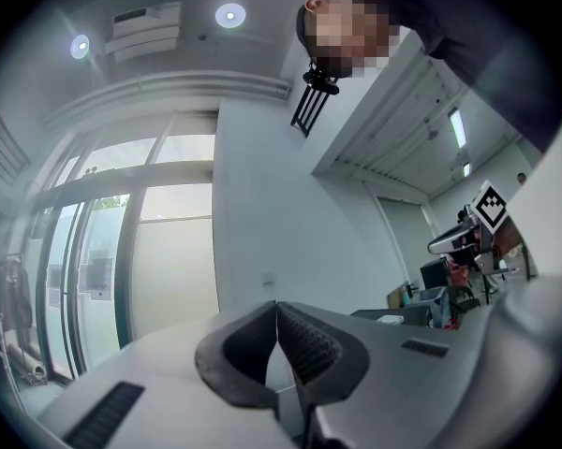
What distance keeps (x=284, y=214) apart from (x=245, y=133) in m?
1.405

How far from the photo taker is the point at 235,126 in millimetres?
1824

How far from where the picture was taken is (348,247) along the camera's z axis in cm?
149.1

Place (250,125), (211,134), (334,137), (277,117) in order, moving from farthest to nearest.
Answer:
(277,117) > (211,134) > (250,125) > (334,137)

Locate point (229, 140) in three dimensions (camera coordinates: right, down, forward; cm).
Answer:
(-65.3, -110.1, 163.3)

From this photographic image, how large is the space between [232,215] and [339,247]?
44.17 inches

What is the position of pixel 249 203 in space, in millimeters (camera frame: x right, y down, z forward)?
(-294, -200, 1304)

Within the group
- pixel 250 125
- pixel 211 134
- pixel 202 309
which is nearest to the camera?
pixel 202 309

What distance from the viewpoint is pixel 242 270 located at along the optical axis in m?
1.014

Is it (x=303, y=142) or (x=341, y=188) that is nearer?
(x=341, y=188)

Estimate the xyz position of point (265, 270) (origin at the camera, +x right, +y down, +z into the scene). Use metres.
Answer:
(-0.121, 0.367, 1.076)

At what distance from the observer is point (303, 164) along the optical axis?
1882 millimetres

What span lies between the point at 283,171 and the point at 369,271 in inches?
61.69

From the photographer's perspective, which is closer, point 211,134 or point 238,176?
point 238,176

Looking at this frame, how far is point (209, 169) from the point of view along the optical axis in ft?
5.583

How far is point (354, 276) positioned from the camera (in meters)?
1.346

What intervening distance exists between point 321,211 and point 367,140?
135.8cm

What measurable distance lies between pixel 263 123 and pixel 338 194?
5.553 feet

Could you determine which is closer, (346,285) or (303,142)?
(346,285)

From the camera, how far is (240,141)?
1.686 metres

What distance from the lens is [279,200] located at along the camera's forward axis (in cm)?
144.2

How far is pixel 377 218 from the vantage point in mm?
1994

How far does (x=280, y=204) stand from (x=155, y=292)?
1.491 m
